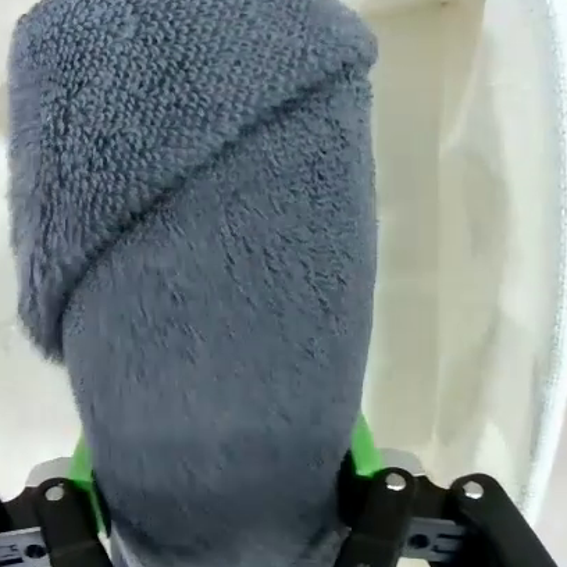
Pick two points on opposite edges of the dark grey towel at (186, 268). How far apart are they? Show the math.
True size ≈ 6.6 cm
Endpoints: (17, 268), (375, 268)
Apparent size = 375 − 17 = 358 px
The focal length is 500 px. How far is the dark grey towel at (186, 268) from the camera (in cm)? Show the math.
Depth = focal length × true size / apparent size = 500 × 6.6 / 358 = 9.2 cm
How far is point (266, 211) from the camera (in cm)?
8.2
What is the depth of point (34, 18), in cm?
7.5
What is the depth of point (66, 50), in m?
0.075
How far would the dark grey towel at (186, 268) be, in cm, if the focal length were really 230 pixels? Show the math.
Depth = focal length × true size / apparent size = 230 × 6.6 / 358 = 4.2 cm
